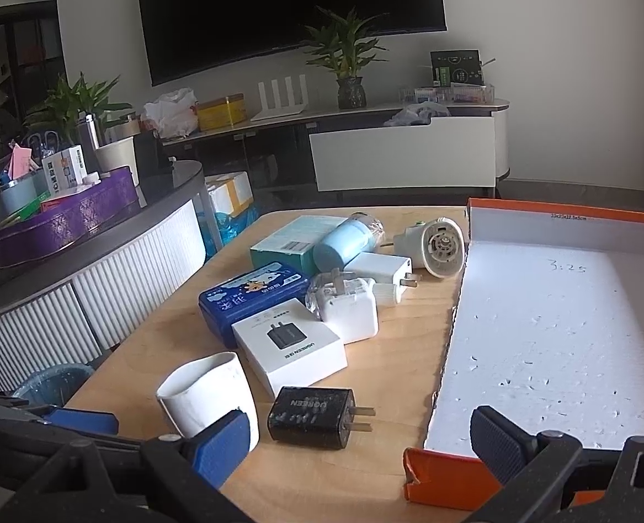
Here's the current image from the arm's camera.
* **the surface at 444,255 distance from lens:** 0.359 meters
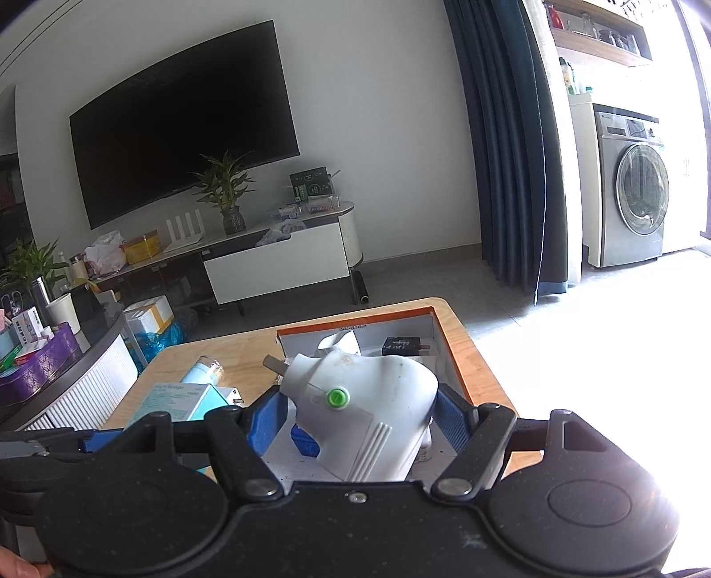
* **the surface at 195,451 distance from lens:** 0.080 meters
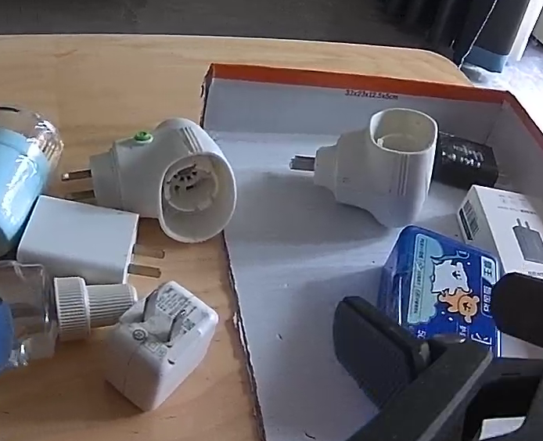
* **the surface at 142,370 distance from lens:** 0.205 meters
